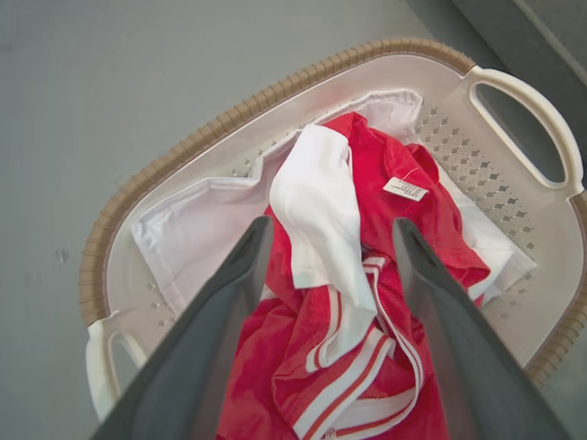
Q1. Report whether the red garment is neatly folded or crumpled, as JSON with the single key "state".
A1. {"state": "crumpled"}

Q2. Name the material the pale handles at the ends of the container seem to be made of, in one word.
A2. plastic

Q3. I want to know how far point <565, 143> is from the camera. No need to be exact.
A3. 17 cm

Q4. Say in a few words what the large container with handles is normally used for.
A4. holding or carrying laundry

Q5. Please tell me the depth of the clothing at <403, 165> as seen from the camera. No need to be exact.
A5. 20 cm

